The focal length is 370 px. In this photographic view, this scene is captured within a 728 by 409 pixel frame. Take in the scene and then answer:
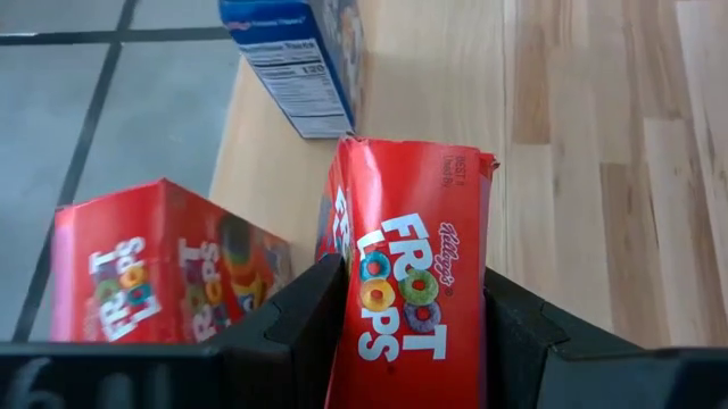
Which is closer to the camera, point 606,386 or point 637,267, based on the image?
point 606,386

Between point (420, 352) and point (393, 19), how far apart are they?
0.855 ft

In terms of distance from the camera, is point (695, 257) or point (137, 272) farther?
point (695, 257)

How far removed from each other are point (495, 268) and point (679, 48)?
0.307 metres

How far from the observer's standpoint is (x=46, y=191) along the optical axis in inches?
61.17

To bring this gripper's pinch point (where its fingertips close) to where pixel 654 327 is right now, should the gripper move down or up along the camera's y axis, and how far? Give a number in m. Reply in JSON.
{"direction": "down", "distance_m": 0.085}

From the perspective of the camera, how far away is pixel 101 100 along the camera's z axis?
1.648 metres

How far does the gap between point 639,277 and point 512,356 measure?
34.3 centimetres

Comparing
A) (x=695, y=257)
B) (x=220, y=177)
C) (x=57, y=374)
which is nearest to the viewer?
(x=57, y=374)

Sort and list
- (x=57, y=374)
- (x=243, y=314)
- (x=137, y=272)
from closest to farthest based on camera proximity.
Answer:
(x=57, y=374)
(x=137, y=272)
(x=243, y=314)

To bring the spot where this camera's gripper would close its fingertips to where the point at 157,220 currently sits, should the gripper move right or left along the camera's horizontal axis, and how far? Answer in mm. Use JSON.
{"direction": "left", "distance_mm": 76}

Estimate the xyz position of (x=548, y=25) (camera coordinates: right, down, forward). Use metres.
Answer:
(0.208, -0.208, 0.416)

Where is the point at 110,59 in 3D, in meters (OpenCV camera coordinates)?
(-1.200, -0.696, 1.711)

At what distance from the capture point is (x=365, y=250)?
0.259 ft

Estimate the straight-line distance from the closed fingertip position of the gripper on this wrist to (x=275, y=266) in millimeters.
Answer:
108

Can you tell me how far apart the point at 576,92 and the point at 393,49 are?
23.8cm

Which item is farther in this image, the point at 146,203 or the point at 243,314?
the point at 243,314

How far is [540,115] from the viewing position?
38.7cm

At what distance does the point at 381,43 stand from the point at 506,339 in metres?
0.245

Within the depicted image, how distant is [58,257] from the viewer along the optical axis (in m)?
0.116

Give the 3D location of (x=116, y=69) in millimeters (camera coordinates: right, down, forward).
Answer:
(-1155, -638, 1686)

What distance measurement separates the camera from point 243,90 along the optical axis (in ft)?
0.899

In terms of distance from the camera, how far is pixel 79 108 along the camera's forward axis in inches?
65.18

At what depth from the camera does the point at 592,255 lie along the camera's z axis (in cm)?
34.1

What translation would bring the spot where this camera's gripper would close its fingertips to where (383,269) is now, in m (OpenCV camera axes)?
(-0.006, -0.006, -0.033)

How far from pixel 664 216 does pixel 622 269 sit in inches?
2.60

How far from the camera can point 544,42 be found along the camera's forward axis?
411 mm
